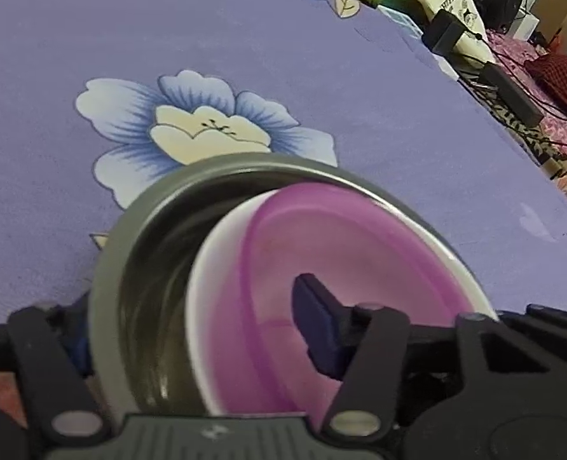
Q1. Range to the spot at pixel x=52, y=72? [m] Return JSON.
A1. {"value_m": 0.227}

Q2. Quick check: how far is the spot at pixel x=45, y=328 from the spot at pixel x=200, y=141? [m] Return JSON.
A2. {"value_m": 0.164}

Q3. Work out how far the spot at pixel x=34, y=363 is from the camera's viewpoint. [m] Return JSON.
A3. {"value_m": 0.074}

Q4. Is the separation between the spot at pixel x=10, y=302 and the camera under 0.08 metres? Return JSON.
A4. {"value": false}

